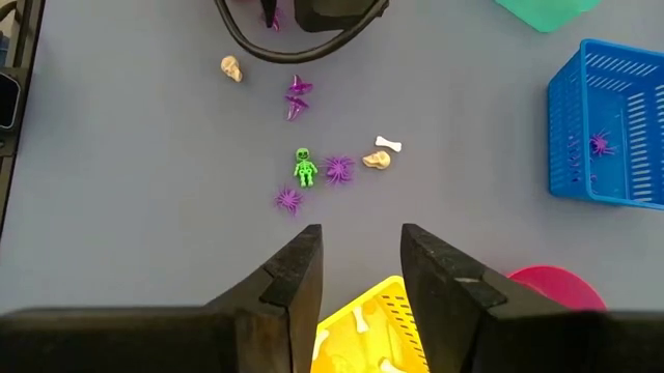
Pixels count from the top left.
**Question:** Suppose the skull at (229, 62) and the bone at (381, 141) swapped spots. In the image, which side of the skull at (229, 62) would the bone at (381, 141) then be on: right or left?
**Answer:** left

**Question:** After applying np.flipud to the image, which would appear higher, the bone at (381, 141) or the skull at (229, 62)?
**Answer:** the bone

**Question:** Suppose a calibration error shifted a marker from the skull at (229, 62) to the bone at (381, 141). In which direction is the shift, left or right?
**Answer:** right

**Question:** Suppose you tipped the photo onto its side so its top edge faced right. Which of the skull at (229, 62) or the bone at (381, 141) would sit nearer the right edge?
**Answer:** the skull

